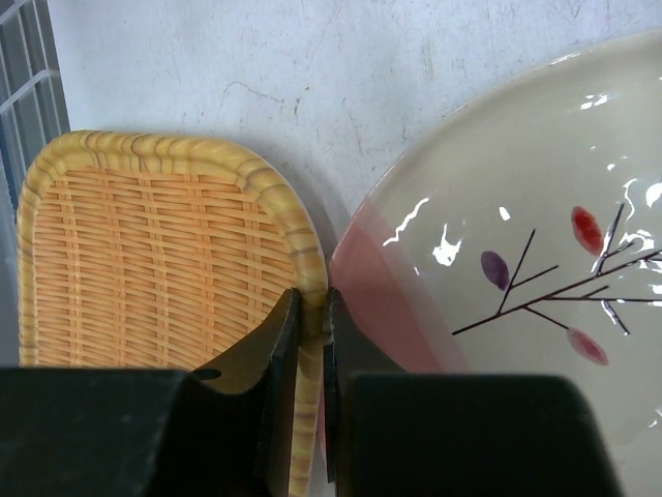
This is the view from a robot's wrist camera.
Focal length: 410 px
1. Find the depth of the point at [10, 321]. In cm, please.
I'd estimate 29.6 centimeters.
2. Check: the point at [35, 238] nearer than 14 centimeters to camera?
no
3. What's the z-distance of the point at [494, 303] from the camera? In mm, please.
Its depth is about 129 millimeters.
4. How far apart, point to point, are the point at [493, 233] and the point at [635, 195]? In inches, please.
1.5 inches
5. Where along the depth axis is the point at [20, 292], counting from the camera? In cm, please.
It's roughly 23.2 centimeters from the lens.
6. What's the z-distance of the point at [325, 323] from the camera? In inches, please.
4.7 inches, roughly.
